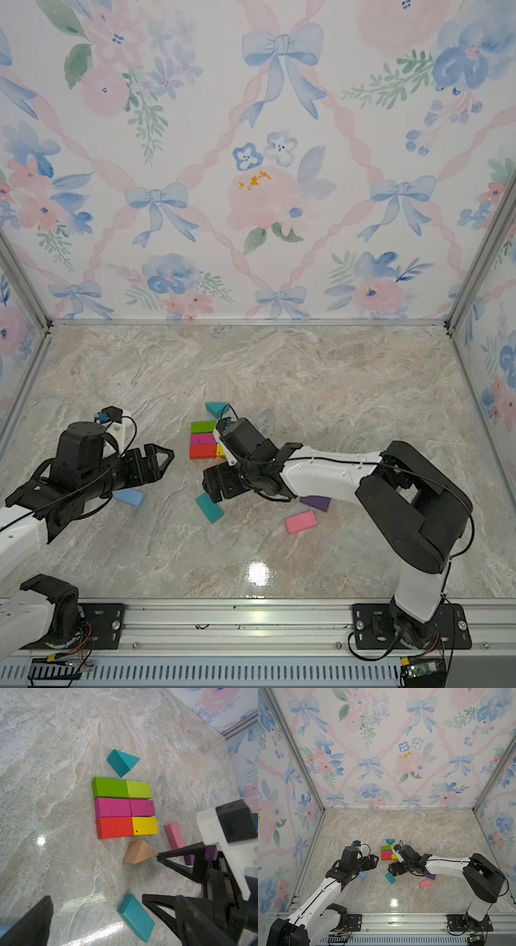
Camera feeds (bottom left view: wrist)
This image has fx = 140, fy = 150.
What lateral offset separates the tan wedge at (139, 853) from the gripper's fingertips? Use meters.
right: 0.04 m
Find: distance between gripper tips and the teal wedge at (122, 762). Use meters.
roughly 0.21 m
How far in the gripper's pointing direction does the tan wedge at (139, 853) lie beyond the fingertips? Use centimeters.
roughly 11 cm
